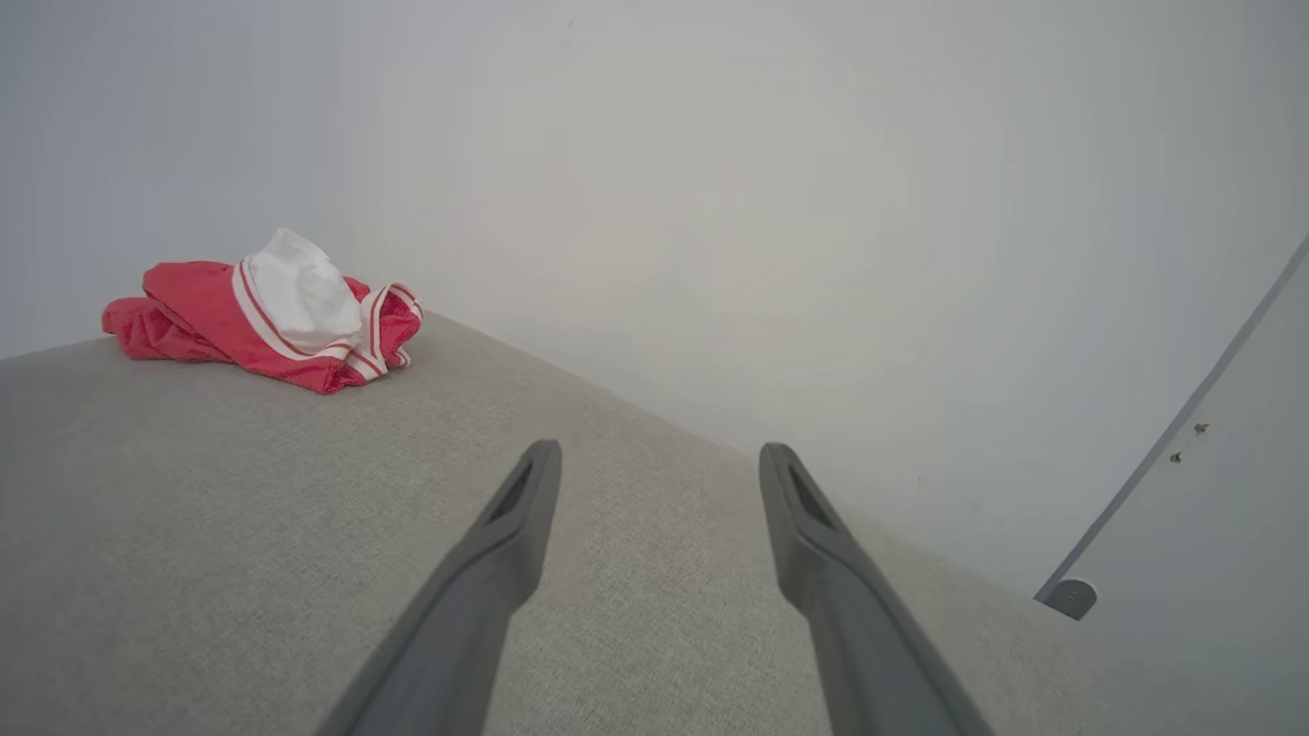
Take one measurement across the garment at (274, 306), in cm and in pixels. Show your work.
Physical size ≈ 21.3 cm
Endpoints: (144, 282), (415, 332)
Size in pixels = sqrt((415 - 144)^2 + (332 - 282)^2) = 276 px
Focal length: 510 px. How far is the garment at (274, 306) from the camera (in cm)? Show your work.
Distance = focal length * physical size / size in pixels = 510 * 21.3 / 276 = 39.4 cm
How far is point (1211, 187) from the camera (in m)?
0.387
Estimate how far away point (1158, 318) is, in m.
0.433
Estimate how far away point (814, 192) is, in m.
0.540
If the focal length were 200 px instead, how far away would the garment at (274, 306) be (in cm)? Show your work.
Distance = focal length * physical size / size in pixels = 200 * 21.3 / 276 = 15.4 cm
